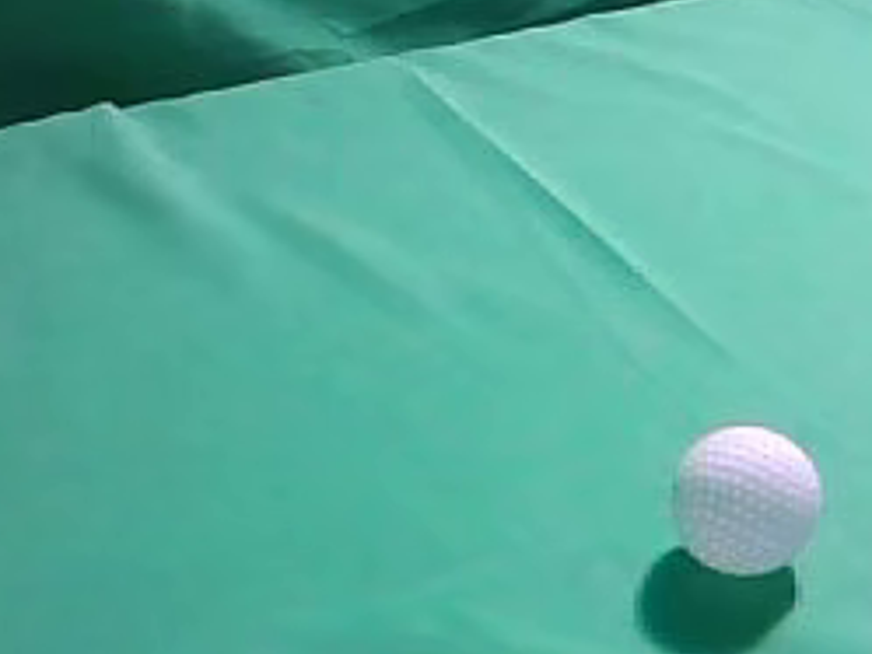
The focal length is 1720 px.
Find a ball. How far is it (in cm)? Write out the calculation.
Location: (747, 487)
Endpoints: (674, 501), (821, 501)
Span in the image = 821 - 674 = 147 px
Real span ≈ 3.9 cm
Distance = focal length × real span / span in the image = 1720 × 3.9 / 147 = 45.6 cm
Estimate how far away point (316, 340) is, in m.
0.581
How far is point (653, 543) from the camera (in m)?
0.484
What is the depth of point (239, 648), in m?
0.452
